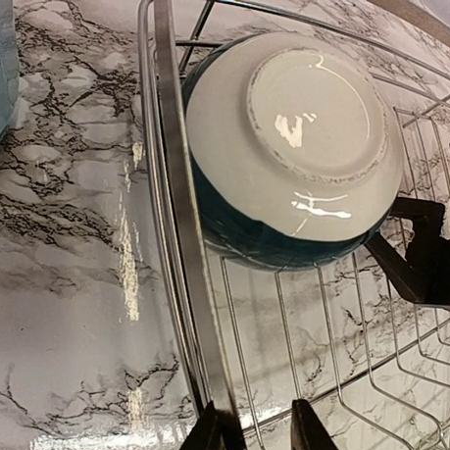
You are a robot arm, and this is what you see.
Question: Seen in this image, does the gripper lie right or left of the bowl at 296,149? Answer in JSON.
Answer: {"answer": "left"}

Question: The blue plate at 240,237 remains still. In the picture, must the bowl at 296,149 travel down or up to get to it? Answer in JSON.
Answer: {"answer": "down"}

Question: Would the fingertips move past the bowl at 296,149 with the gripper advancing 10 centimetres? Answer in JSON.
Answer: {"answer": true}

